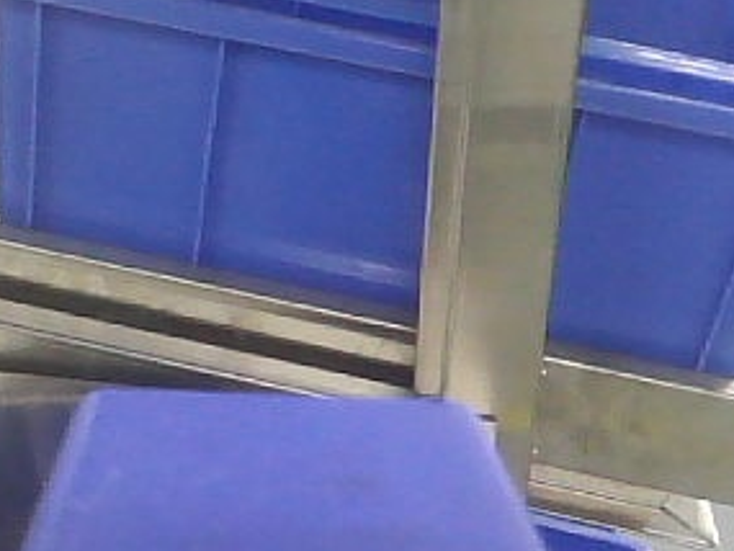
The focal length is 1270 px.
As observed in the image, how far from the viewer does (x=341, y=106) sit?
2.253 ft

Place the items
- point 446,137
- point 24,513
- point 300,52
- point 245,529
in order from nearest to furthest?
point 245,529 < point 24,513 < point 446,137 < point 300,52

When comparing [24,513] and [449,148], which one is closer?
[24,513]

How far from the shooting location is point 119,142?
70.9 cm

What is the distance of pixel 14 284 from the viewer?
713 millimetres

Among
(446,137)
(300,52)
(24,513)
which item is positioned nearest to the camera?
(24,513)

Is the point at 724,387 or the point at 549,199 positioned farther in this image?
the point at 724,387

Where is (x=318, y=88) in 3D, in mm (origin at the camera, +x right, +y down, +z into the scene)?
(-26, -99, 684)

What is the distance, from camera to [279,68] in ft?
2.24

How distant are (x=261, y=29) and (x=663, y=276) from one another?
0.844 feet

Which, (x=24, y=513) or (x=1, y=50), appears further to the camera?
(x=1, y=50)

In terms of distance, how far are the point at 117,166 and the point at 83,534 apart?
639 mm

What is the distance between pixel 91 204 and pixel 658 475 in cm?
35.7

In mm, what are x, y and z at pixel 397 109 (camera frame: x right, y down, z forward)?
(16, -88, 683)

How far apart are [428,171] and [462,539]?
553mm

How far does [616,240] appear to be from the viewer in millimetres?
702

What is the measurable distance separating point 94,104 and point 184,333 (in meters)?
0.14

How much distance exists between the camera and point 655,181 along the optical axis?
68.4 centimetres

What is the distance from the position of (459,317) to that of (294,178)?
0.411ft

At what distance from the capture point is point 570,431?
2.353ft

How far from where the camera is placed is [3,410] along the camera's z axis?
0.64 metres

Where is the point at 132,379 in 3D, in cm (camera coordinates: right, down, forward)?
(-12.3, 5.5, 66.2)

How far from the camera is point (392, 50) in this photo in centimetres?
66.2
